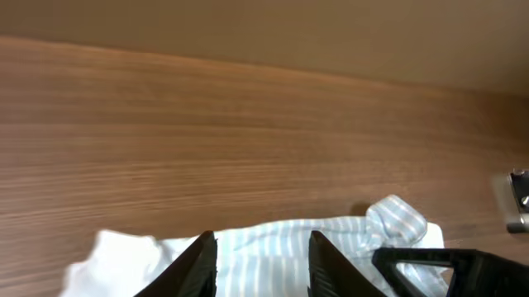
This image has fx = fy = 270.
Per the end effector's camera, does it need to go up or down to point at the cloth at column 263, row 250?
(1) down (2) up
(1)
How far should the end effector advance along its axis to be level with the cloth at column 263, row 250?
(1) 57 mm (2) 38 mm (3) 85 mm (4) 126 mm
(3)
